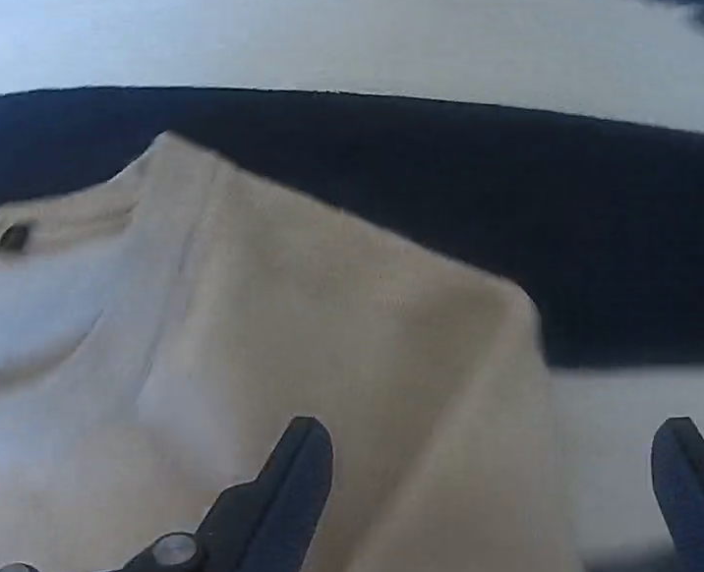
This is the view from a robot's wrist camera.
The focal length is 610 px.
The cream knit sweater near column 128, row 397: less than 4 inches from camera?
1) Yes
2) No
2) No
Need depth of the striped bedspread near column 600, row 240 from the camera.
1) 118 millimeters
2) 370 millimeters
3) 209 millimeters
3) 209 millimeters
